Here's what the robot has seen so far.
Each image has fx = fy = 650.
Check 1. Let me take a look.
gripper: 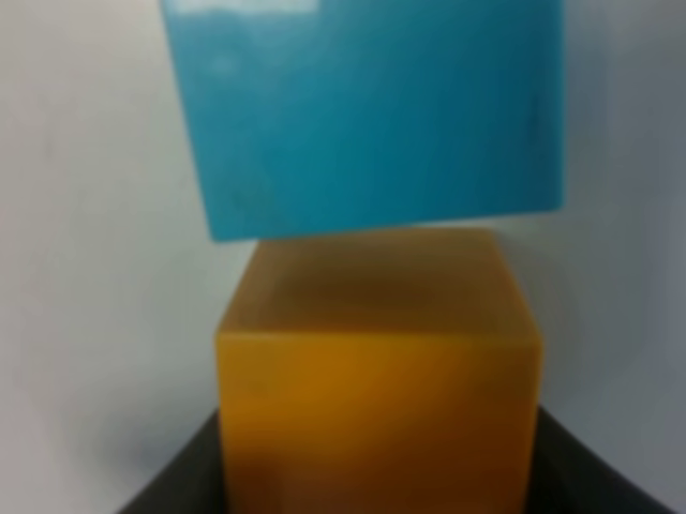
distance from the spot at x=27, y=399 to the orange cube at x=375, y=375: 81 millimeters
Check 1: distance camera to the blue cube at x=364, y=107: 70 millimeters
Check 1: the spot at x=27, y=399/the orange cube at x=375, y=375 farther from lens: the spot at x=27, y=399
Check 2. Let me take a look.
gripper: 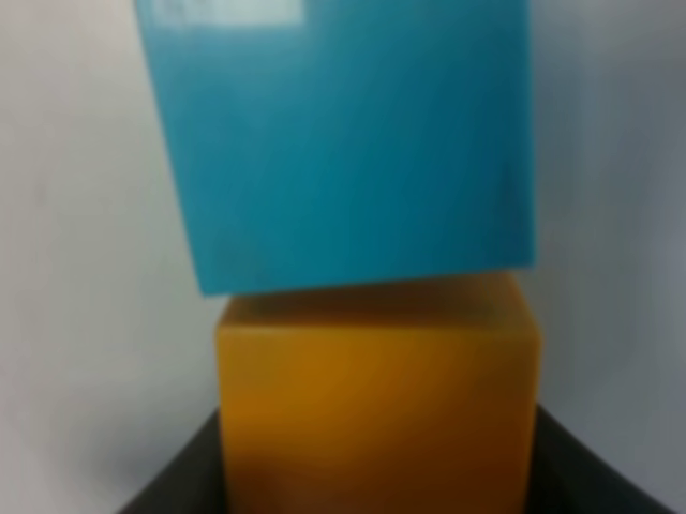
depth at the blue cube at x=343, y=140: 72 millimeters
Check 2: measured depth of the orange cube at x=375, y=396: 80 millimeters
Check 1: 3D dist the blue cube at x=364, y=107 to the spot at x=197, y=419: 82 millimeters
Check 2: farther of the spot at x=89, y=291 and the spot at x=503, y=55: the spot at x=89, y=291
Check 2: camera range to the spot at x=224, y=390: 82 millimeters
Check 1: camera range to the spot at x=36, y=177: 109 millimeters
